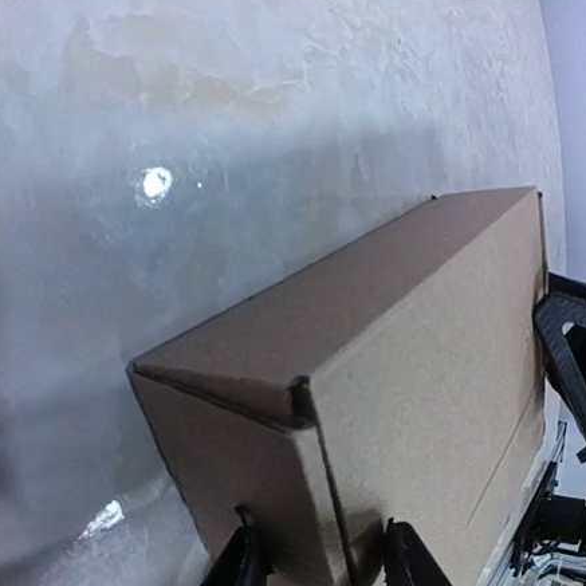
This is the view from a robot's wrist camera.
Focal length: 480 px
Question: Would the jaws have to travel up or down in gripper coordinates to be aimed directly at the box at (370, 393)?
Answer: up

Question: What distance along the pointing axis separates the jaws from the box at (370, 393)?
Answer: 9 millimetres

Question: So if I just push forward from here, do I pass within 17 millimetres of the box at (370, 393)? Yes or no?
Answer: no

